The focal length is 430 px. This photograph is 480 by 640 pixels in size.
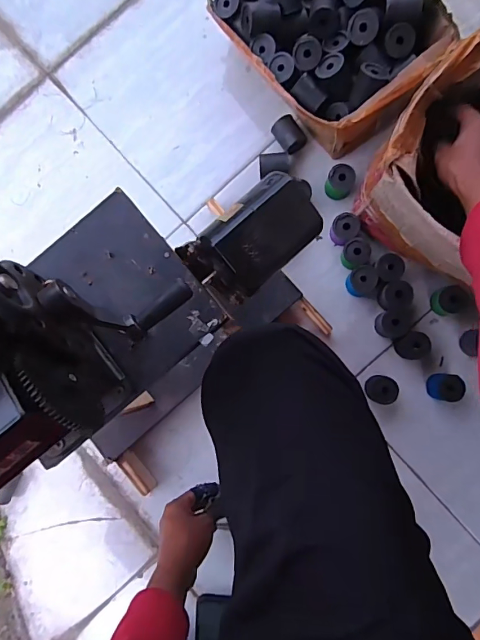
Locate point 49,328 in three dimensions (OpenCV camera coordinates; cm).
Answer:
(-10.8, 0.5, 24.4)

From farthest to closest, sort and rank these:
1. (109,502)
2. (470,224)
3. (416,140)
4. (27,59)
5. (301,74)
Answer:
(27,59)
(109,502)
(301,74)
(416,140)
(470,224)

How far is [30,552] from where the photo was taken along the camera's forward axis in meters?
0.74

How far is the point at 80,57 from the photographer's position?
819mm

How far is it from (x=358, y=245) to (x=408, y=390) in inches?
10.00

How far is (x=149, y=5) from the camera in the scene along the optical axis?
79.9cm

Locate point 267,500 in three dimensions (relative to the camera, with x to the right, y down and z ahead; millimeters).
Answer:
(25, 165, 392)

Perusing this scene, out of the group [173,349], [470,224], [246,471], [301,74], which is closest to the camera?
[173,349]

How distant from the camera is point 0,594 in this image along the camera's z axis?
762 mm

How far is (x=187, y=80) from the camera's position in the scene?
0.79m

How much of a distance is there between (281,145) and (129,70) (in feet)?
1.07

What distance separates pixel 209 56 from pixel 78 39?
0.26 metres

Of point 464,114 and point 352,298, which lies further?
point 352,298

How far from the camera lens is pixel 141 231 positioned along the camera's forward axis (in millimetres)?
370

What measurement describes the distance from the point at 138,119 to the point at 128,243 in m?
0.53

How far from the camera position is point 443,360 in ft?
2.30

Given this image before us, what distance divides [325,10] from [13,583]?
3.488 feet

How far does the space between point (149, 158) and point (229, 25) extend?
0.821 feet

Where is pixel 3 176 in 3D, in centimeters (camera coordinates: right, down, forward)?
(-44.6, -27.1, 80.9)

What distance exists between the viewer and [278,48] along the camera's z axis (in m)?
0.69

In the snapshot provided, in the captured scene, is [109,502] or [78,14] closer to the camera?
[109,502]

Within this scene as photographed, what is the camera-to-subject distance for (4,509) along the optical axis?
74.4 cm

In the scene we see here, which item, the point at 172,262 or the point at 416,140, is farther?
the point at 416,140
